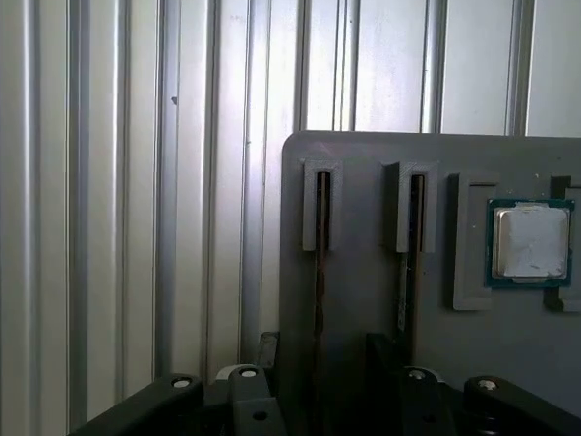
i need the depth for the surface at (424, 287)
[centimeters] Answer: 16.9
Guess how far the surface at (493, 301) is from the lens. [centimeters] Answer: 17.0
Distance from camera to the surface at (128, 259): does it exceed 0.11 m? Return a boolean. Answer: True
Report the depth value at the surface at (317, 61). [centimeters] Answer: 17.3
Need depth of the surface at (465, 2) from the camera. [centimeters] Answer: 17.2
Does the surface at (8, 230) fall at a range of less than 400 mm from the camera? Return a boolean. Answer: True
